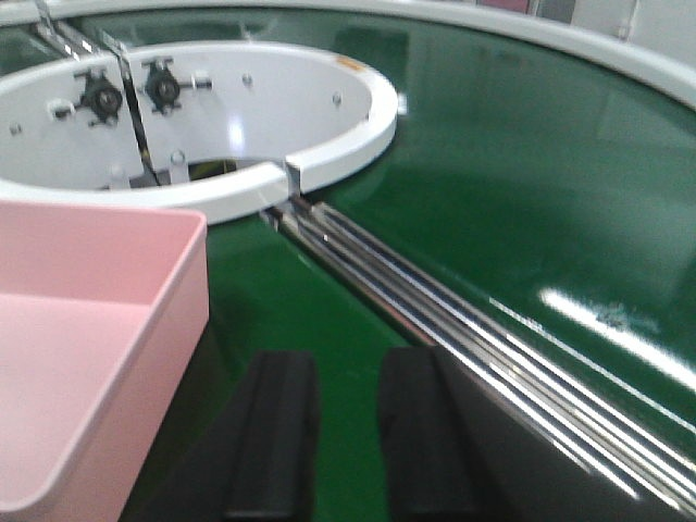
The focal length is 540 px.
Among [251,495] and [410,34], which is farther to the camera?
[410,34]

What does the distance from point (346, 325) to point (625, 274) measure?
0.286 m

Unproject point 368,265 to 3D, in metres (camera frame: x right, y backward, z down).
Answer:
(0.021, -0.542, 0.024)

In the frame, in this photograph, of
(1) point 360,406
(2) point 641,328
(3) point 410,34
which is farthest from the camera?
(3) point 410,34

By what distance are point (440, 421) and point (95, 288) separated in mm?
446

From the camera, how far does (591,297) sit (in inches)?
19.98

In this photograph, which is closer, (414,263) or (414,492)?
(414,492)

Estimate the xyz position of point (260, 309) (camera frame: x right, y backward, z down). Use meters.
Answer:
(-0.078, -0.486, 0.061)

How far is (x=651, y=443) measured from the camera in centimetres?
38.2

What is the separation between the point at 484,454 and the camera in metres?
0.116

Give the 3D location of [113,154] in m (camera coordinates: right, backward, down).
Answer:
(-0.434, -1.007, -0.162)

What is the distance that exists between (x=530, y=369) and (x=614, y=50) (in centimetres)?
88.8

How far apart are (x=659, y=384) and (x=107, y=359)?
434 mm

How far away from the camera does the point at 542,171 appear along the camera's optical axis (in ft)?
2.337

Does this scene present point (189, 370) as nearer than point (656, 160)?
Yes

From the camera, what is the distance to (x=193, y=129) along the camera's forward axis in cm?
107.3

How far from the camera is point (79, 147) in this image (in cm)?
94.8

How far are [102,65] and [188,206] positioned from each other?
20.33 inches

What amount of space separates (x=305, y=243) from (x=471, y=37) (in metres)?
0.892

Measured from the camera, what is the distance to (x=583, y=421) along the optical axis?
38.7 cm

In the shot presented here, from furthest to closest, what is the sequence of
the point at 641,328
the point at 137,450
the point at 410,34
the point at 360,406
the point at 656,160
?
the point at 410,34, the point at 656,160, the point at 641,328, the point at 360,406, the point at 137,450

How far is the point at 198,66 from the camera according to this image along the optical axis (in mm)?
1018

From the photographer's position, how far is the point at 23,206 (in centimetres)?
43.2
